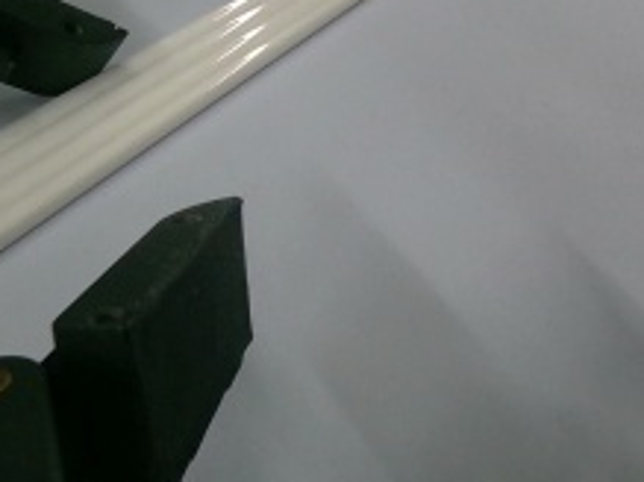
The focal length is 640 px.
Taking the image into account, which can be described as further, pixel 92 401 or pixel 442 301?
pixel 442 301

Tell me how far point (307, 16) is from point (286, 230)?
0.181ft

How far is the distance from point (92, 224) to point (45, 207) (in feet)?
0.03

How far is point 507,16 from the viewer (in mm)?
146

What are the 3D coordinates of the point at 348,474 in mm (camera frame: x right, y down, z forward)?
(5, 40, 112)

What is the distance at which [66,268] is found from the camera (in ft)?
0.46

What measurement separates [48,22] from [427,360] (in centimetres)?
10.0

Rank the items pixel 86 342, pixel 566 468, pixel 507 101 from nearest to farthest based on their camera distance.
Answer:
1. pixel 86 342
2. pixel 566 468
3. pixel 507 101

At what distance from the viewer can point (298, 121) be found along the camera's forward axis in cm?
14.4

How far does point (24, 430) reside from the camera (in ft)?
0.20

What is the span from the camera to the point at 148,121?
147 millimetres

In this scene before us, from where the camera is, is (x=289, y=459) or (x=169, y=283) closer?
(x=169, y=283)

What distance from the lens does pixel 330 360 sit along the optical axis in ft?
0.40

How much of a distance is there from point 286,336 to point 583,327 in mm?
56

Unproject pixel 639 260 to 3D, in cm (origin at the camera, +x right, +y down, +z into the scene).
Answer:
(6.2, 0.4, 11.7)

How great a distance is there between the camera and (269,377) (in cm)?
12.2

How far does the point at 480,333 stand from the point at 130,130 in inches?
3.44

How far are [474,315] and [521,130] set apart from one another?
1.69 inches

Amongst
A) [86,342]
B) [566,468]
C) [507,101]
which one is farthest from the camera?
[507,101]

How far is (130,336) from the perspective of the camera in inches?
2.61

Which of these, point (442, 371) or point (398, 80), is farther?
point (398, 80)

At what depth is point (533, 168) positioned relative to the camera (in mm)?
129

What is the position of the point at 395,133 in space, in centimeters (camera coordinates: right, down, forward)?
(1.6, -2.3, 13.8)
